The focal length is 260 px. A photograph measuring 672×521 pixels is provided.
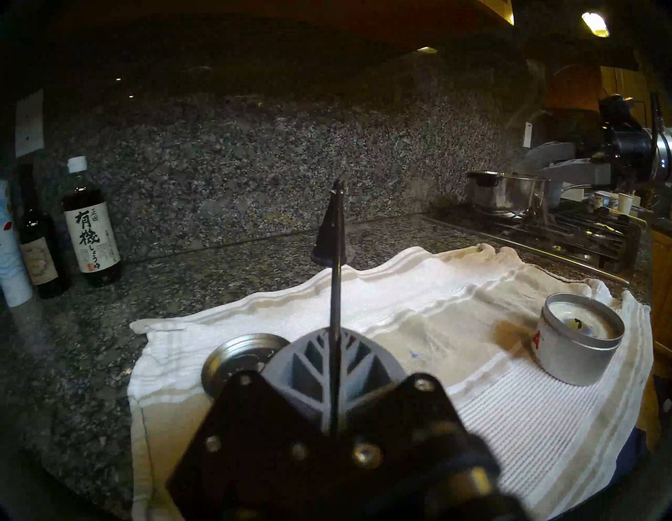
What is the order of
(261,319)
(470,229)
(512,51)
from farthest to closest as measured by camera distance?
(512,51)
(470,229)
(261,319)

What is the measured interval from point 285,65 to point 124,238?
1.473 ft

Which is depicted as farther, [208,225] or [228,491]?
[208,225]

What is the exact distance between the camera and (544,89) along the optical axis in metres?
0.978

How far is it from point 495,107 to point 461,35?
47.2 centimetres

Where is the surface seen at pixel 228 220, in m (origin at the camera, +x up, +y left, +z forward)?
(0.079, 0.216, 0.508)

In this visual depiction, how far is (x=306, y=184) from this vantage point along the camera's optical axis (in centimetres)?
57.0

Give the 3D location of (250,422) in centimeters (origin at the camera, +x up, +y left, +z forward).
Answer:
(-4.2, 2.2, 6.2)

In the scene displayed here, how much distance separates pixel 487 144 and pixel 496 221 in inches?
17.95

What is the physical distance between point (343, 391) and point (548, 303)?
0.786 feet

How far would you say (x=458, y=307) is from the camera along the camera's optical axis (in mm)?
299

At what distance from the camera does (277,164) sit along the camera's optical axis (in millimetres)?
522

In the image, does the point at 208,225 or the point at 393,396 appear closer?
the point at 393,396

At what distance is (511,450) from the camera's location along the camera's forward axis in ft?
0.452

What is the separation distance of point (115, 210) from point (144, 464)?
43.6 centimetres

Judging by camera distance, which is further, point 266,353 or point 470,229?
point 470,229

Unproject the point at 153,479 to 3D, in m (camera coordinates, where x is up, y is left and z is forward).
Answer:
(-0.136, 0.112, 0.119)

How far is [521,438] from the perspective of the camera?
14.4 cm

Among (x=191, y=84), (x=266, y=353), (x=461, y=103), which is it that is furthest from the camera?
(x=461, y=103)

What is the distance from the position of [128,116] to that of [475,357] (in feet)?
1.955

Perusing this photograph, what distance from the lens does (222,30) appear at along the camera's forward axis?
0.381m

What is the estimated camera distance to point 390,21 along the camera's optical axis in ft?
1.468

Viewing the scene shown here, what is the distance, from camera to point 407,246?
0.511m
